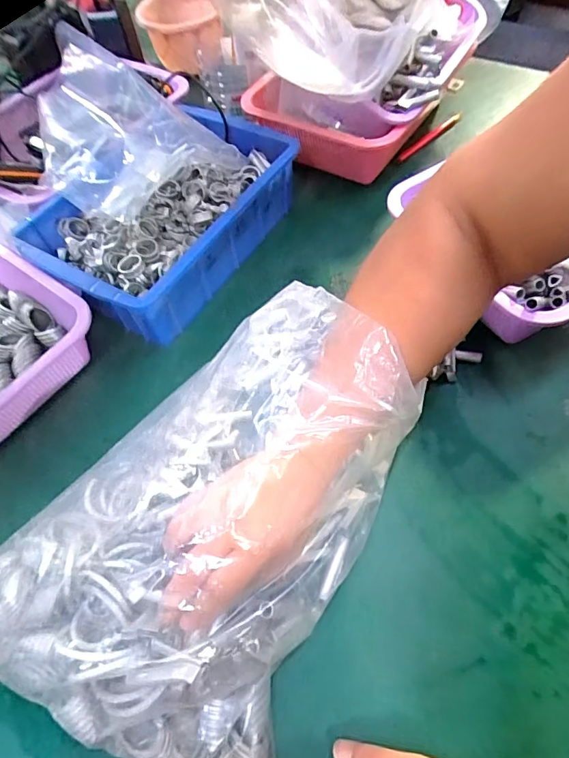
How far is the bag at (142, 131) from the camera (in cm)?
53.5
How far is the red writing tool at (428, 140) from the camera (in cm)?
65.6
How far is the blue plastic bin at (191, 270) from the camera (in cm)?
53.8
